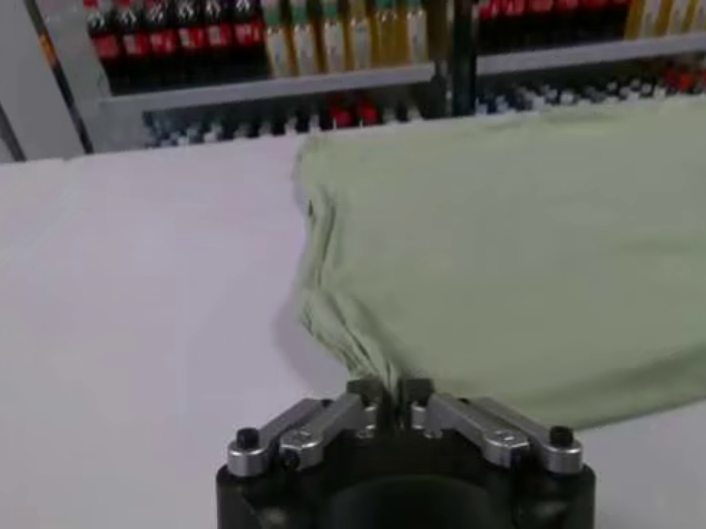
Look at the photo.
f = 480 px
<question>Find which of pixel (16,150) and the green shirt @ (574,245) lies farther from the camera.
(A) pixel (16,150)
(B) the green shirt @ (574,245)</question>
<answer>(A)</answer>
